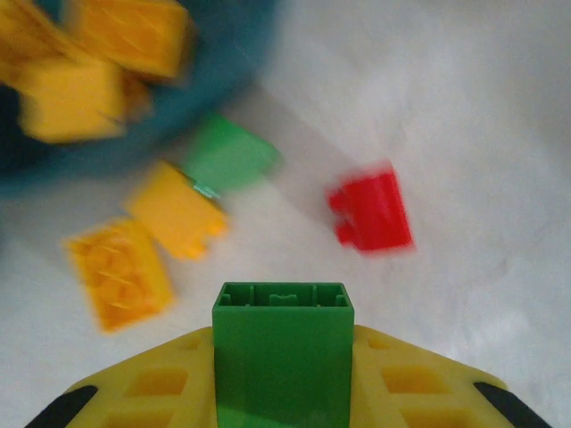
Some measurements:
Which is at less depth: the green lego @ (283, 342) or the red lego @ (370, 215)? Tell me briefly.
The green lego, it seems.

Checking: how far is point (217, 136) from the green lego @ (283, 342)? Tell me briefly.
About 0.099 metres apart.

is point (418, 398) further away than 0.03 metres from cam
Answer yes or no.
Yes.

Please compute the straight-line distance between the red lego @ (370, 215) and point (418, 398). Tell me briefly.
0.080 metres or so.

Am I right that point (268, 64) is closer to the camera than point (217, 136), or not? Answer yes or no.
No.

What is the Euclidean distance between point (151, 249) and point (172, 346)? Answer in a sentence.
I get 0.099 metres.

